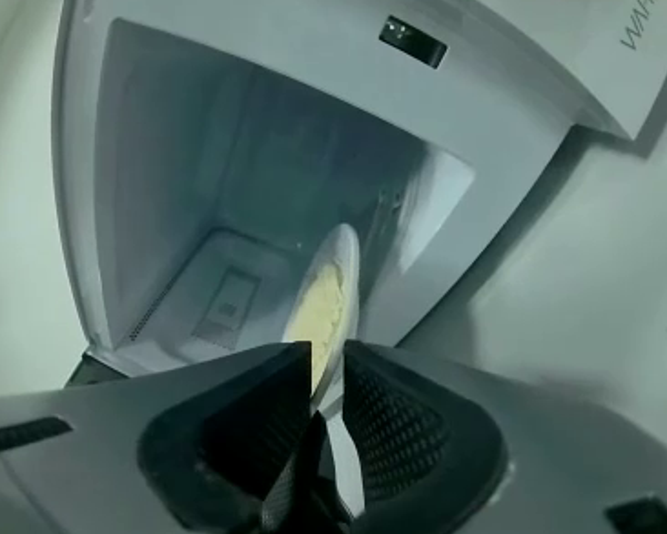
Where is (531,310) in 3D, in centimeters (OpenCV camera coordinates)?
(9.1, 2.3, 11.5)

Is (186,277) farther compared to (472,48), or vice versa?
(186,277)

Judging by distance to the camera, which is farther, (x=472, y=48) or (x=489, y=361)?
(x=489, y=361)

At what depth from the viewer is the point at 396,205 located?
7.24 inches

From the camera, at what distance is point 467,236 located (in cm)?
12.8

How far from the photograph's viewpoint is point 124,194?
15.4 cm

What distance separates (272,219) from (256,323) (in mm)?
165

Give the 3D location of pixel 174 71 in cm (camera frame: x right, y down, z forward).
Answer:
(-10.8, -12.6, 13.8)

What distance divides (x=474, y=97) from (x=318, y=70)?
62 millimetres

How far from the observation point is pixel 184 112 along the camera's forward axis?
0.626 ft

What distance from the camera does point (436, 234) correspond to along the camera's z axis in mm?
129

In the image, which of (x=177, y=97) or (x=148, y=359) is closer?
(x=177, y=97)

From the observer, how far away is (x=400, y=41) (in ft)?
0.25

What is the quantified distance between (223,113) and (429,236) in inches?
11.64

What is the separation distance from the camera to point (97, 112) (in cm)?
9.4

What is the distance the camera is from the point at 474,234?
127 mm

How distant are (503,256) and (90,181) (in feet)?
0.77

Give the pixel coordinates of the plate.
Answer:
(325,290)
